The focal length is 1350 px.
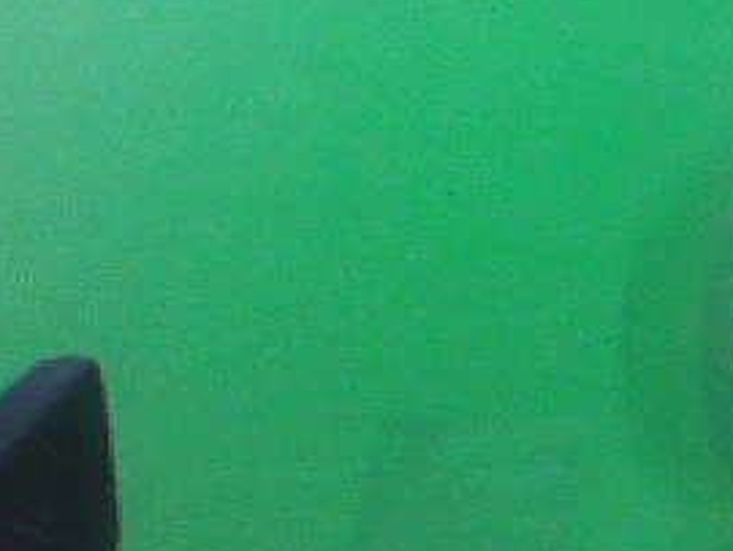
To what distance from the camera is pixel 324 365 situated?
0.42 meters

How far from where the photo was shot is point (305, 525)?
391mm

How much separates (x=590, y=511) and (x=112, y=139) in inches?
8.20

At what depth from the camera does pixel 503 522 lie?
382mm

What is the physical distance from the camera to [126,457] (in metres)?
0.41

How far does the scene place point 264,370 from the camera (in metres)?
0.42

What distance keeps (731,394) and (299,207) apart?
0.491 feet

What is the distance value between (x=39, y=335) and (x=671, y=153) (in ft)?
0.69

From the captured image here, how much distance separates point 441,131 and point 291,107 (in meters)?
0.05

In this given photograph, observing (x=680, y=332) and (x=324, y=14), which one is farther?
(x=324, y=14)

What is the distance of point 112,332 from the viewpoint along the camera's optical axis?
0.43 metres

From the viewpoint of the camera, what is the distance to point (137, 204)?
0.46 metres

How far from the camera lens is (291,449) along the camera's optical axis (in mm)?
404

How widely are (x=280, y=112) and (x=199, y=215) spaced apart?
0.05m

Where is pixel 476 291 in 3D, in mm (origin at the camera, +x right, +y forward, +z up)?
(34, 424, -5)

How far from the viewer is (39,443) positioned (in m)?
0.11

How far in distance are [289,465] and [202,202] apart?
3.93 inches

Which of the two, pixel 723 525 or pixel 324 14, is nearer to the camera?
pixel 723 525

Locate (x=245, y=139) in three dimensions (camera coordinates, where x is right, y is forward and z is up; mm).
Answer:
(-42, 469, 47)

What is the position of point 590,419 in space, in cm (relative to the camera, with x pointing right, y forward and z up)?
(6.5, 39.7, -4.1)
